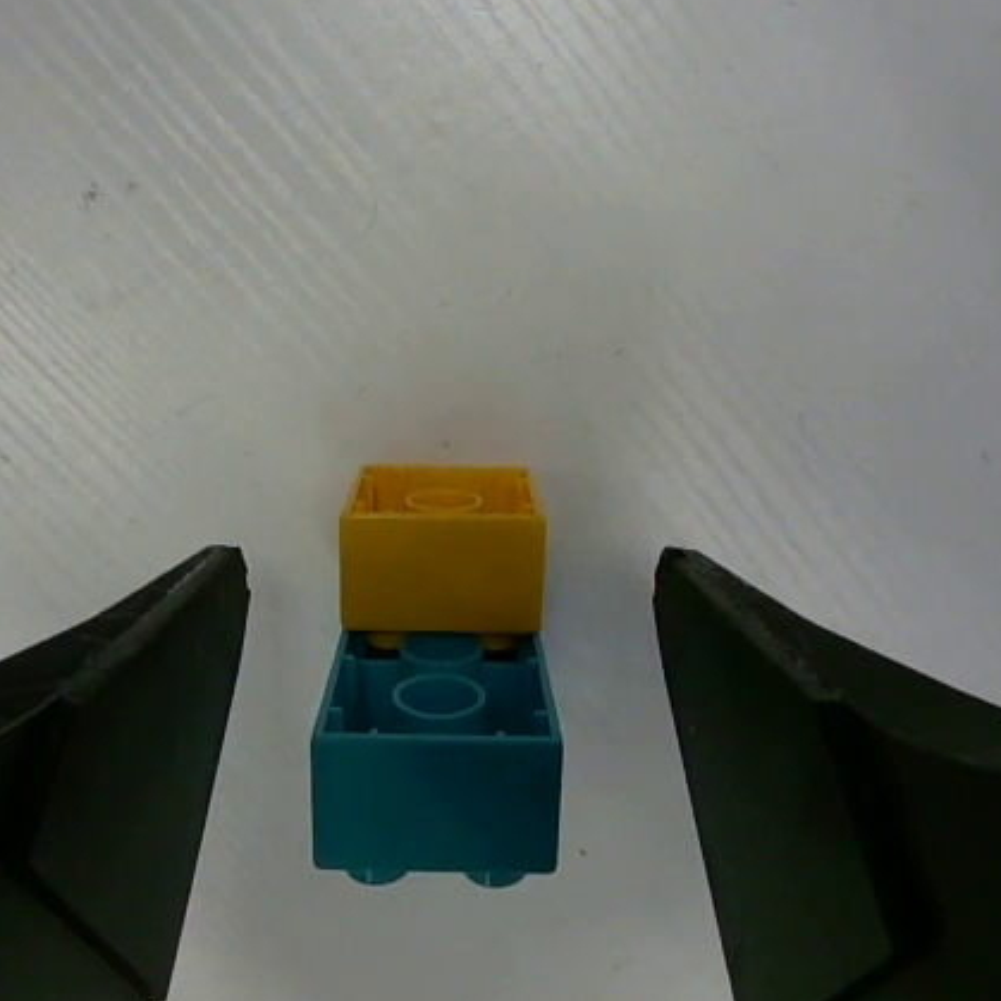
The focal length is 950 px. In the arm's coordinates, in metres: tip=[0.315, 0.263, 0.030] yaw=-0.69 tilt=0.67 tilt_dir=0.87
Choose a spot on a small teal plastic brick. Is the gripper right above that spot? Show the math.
Small teal plastic brick: at (435, 739)
Going straight down, the gripper lands at: (446, 567)
Error right in the picture ≈ -0.001 m
Error up in the picture ≈ -0.011 m
Picture right, in the arm's axes = (cos(yaw), sin(yaw)) = (cos(-0.69), sin(-0.69)) = (0.771, -0.637)
Picture up, in the arm's axes = (-sin(yaw), cos(yaw)) = (0.637, 0.771)
Move = error right × picture right + error up × picture up = -0.001 × (0.771, -0.637) + (-0.011) × (0.637, 0.771) = (-0.008, -0.008) m
Target = tip + move = (0.315, 0.263) + (-0.008, -0.008) = (0.307, 0.255) m
Distance to move = √((-0.008)² + (-0.008)²) = 0.011 m
Lined up (within 0.02 m)? 0.011 < 0.02, so yes
